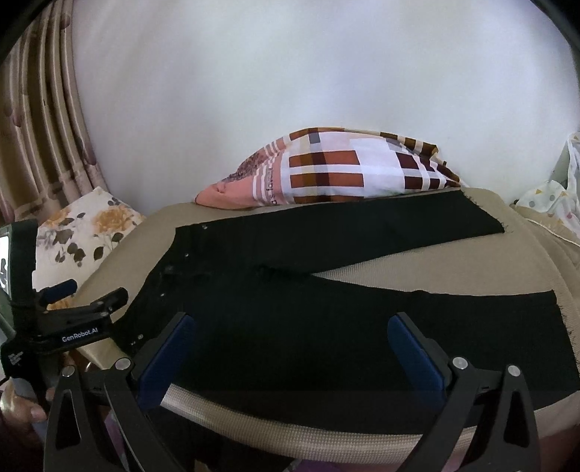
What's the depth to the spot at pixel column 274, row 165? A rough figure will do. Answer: 58cm
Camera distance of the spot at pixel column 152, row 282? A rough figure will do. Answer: 40cm
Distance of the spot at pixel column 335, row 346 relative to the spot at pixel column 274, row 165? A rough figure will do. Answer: 47cm
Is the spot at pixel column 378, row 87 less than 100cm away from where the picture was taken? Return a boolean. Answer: True
